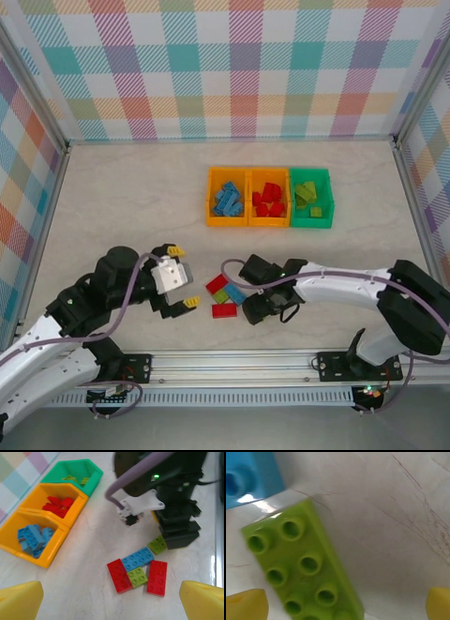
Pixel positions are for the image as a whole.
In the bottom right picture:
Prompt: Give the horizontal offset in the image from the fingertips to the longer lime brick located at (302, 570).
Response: left by 1.8 centimetres

